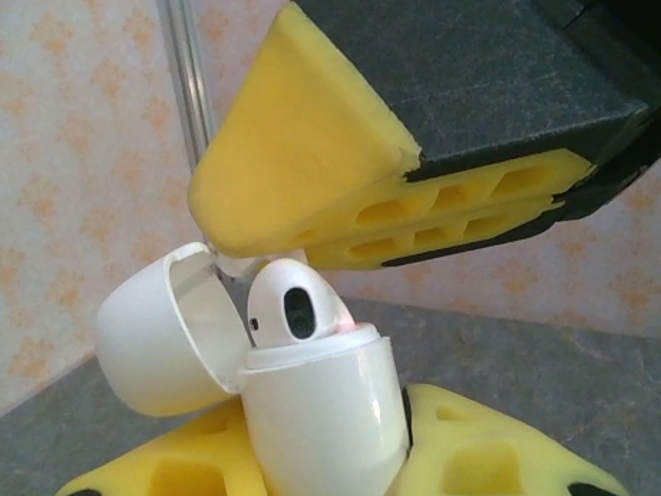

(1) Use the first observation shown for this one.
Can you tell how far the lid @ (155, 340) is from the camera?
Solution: 7.1 cm
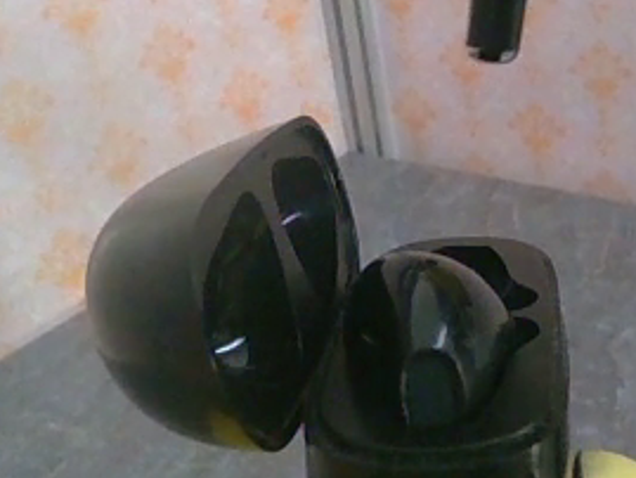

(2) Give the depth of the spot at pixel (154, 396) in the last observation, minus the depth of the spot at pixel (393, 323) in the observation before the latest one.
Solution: -67.3 cm
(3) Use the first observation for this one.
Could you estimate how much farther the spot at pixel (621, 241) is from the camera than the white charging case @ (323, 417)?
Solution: 60.4 cm
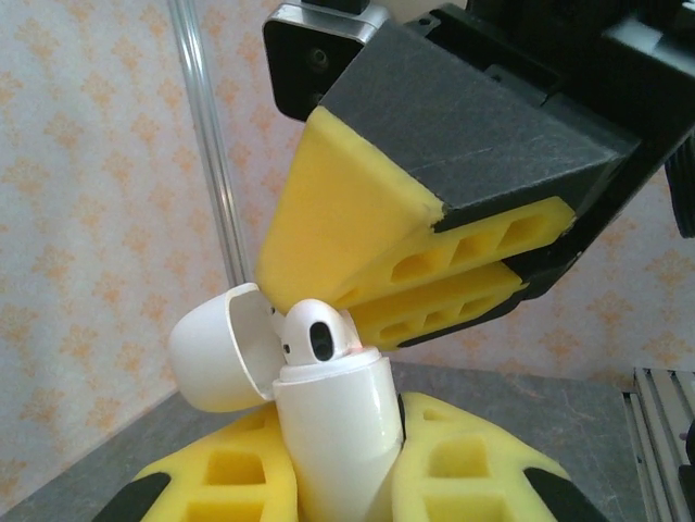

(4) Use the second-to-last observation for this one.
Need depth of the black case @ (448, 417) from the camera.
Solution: 6.7 cm
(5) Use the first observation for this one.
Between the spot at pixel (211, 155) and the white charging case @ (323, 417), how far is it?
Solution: 4.7 cm
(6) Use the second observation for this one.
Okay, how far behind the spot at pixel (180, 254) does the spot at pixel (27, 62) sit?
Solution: 64.2 cm
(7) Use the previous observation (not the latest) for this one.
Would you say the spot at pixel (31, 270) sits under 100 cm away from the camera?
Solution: Yes
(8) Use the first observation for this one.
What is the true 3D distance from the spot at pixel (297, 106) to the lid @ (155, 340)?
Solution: 4.0 cm
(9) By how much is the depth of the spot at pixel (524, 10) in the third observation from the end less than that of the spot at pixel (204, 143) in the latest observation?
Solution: 77.4 cm
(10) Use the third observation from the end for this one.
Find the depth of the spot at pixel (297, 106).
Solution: 8.5 cm
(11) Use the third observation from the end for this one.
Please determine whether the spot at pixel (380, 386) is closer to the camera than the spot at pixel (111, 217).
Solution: Yes
